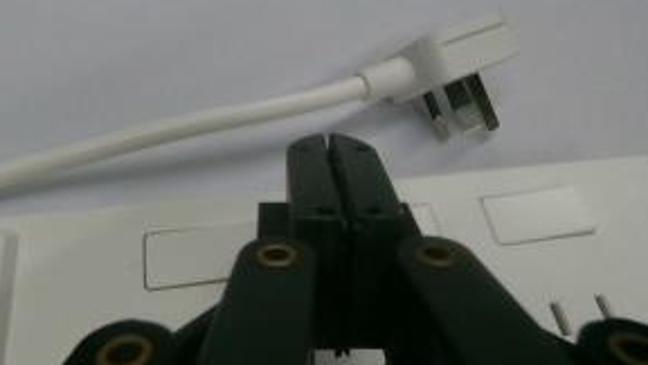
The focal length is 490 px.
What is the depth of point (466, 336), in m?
0.056
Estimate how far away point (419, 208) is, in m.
0.128
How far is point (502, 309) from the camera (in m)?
0.060
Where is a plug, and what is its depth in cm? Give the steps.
Location: (466, 48)
Edge pixels: (440, 32), (471, 129)
Span in pixels = √((471 - 440)² + (129 - 32)²) = 102 px
Real span ≈ 3.4 cm
Depth = focal length · real span / span in pixels = 490 · 3.4 / 102 = 16.3 cm
